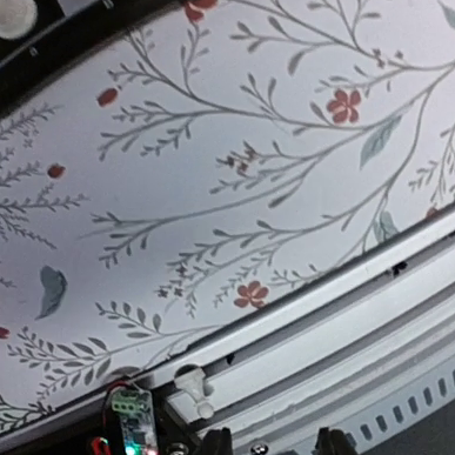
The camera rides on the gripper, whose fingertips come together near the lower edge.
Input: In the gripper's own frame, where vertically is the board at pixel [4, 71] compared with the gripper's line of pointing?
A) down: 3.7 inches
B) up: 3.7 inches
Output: B
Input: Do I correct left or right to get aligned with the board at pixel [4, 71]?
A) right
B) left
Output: B
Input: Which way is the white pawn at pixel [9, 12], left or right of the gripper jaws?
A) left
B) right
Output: A
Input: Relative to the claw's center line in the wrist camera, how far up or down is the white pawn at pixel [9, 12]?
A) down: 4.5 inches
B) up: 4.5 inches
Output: B
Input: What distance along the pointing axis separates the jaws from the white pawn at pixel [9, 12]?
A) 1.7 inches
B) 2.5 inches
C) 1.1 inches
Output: B
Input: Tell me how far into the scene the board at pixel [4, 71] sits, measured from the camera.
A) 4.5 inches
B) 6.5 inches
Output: A
